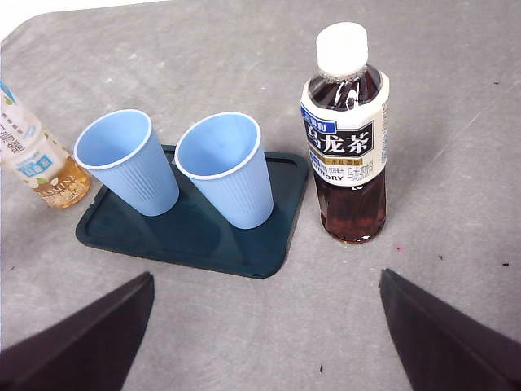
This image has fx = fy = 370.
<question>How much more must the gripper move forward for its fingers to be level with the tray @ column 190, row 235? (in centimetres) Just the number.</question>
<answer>26.1</answer>
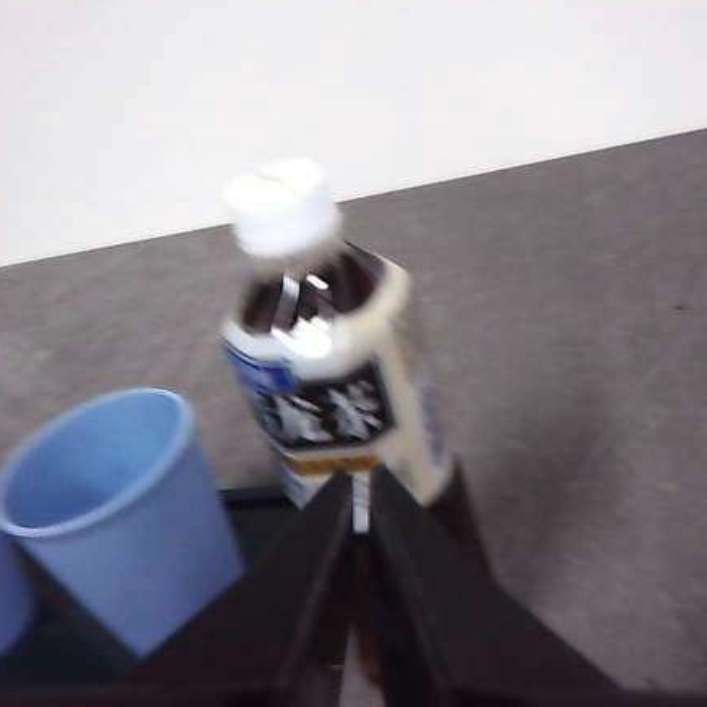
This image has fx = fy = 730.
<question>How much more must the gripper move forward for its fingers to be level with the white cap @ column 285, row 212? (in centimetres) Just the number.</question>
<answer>10.5</answer>
